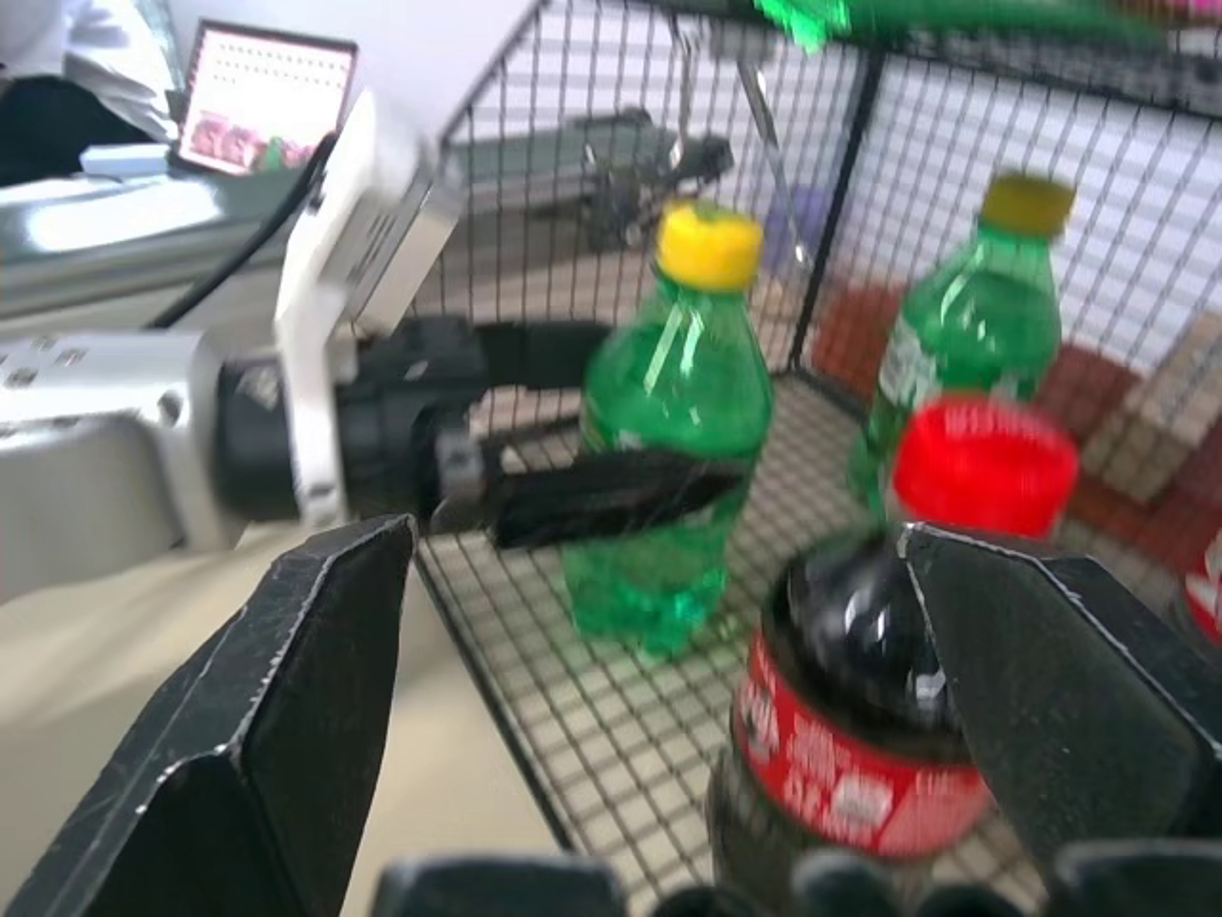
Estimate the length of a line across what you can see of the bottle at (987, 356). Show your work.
Physical span ≈ 6.3 cm
Endpoints: (896, 323), (1043, 377)
Apparent span = √((1043 − 896)² + (377 − 323)²) = 157 px
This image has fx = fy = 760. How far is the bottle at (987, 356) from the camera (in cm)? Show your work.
Depth = focal length × physical span / apparent span = 760 × 6.3 / 157 = 30.5 cm
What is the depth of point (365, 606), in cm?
8.2
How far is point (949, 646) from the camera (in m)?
0.093
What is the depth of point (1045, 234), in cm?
27.7
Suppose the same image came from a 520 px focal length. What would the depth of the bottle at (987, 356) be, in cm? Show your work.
Depth = focal length × physical span / apparent span = 520 × 6.3 / 157 = 20.9 cm
